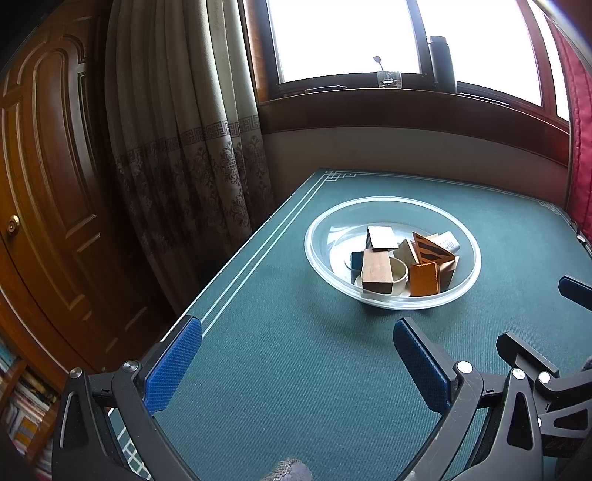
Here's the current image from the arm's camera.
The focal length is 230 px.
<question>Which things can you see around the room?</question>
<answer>There is a wooden door, a curtain, a window, a covered table, a clear bowl of small objects, some books and gripper fingers.</answer>
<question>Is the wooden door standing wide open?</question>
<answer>No, it looks closed.</answer>
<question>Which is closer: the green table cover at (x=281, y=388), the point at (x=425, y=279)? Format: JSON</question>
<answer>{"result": "green table cover"}</answer>
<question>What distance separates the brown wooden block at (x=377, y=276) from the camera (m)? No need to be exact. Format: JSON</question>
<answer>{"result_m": 0.19}</answer>
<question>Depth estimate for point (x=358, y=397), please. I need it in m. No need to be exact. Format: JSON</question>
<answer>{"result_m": 0.15}</answer>
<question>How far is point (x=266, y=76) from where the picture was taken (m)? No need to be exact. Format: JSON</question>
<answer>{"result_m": 0.61}</answer>
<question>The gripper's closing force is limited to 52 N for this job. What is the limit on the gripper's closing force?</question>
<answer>52 N</answer>
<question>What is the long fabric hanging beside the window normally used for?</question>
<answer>It is normally used to cover the window and block out light.</answer>
